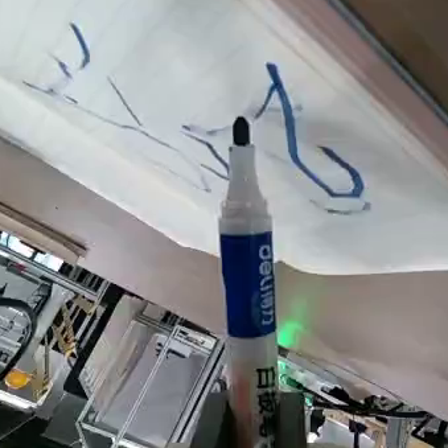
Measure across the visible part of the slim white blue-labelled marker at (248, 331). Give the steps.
Actual size ≈ 1.2 cm
Endpoints: (227, 333), (275, 330)
Size in pixels = √((275 - 227)² + (333 - 330)²) = 48 px
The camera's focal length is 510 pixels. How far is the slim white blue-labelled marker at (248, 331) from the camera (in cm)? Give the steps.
Distance from the camera = focal length × actual size / size in pixels = 510 × 1.2 / 48 = 12.8 cm
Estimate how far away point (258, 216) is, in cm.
12.2
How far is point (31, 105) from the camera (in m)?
0.209
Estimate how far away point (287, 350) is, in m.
0.898
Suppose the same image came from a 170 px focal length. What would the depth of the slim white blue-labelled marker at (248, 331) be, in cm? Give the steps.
Distance from the camera = focal length × actual size / size in pixels = 170 × 1.2 / 48 = 4.2 cm
